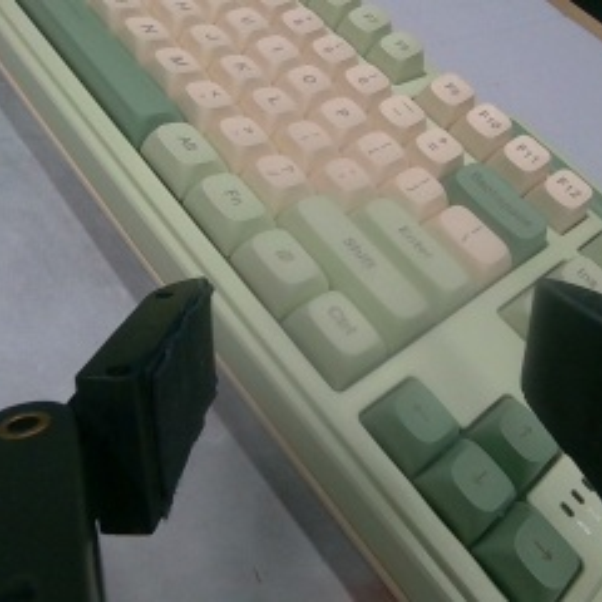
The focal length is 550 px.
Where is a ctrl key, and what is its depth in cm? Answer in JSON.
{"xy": [329, 329], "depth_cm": 13.4}
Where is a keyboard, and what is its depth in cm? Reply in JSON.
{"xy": [304, 169], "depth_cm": 16.9}
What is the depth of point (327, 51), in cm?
20.1
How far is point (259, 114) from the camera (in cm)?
17.7
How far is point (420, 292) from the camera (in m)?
0.15
